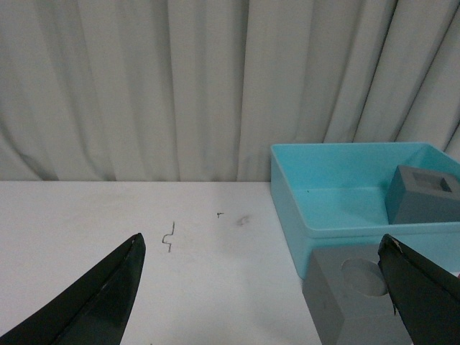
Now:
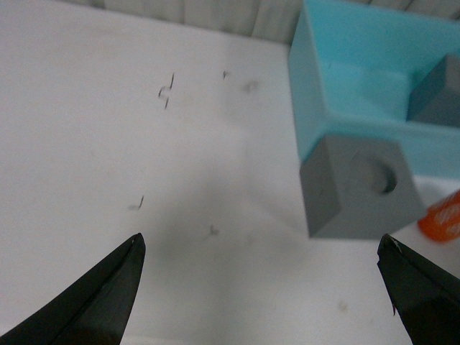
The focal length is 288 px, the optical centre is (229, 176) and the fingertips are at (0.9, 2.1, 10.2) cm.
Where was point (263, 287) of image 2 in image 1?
out of view
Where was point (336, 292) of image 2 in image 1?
out of view
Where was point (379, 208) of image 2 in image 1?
[382, 311]
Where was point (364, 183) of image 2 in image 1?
[361, 289]
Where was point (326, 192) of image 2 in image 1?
[329, 305]
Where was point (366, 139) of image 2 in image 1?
[352, 247]
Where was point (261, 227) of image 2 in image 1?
out of view
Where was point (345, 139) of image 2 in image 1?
[332, 251]
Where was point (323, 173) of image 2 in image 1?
[321, 287]
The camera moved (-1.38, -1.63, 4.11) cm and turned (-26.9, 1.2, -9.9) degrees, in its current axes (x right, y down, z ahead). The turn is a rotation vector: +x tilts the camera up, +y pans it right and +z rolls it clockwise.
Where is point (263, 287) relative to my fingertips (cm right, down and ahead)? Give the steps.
Same point in image 1: out of view, so can't triangulate
Depth by eye ≈ 30.0 cm
Right of the camera = (x - centre x) × depth / focal length = (263 - 229) × 30.0 / 288 = 3.5 cm
Down from the camera = (y - centre y) × depth / focal length = (287 - 176) × 30.0 / 288 = 11.6 cm
From the fingertips = (right, down, depth) - fingertips = (3.5, 11.6, 30.0) - (0.9, 2.1, 10.2) = (2.6, 9.5, 19.8) cm
Between the fingers? no
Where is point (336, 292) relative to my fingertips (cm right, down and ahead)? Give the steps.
Same point in image 1: out of view, so can't triangulate
Depth by eye ≈ 30.5 cm
Right of the camera ≈ 11.5 cm
Down from the camera ≈ 12.4 cm
From the fingertips = (right, down, depth) - fingertips = (11.5, 12.4, 30.5) - (0.9, 2.1, 10.2) = (10.6, 10.3, 20.3) cm
Between the fingers? no
